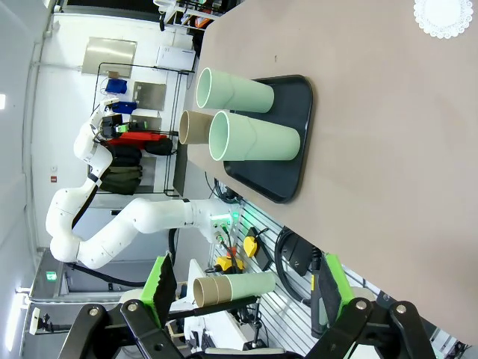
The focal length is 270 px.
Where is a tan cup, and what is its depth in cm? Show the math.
Location: (195, 125)
Endpoints: (191, 144), (197, 112)
Size in pixels = √((197 - 191)² + (144 - 112)²) = 33 px
Physical size ≈ 7.9 cm
Distance from the camera = focal length × physical size / size in pixels = 270 × 7.9 / 33 = 64.6 cm
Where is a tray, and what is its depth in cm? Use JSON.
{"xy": [274, 179], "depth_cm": 58.8}
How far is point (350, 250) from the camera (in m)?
0.399
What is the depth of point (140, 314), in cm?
9.2
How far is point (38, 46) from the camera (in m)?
2.792
